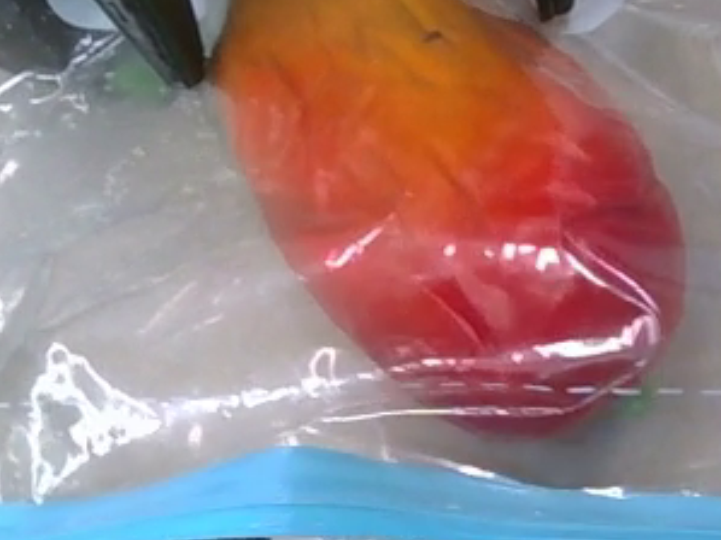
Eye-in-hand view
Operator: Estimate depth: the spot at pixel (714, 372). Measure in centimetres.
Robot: 16.6 centimetres
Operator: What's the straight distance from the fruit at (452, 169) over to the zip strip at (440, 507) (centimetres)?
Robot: 4.6 centimetres
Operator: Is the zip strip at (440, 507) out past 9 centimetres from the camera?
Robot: Yes
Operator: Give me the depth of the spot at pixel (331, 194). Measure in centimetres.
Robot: 14.8 centimetres
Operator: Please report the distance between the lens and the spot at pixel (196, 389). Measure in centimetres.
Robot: 18.8 centimetres
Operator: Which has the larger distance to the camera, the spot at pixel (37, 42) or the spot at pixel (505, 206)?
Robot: The spot at pixel (37, 42)
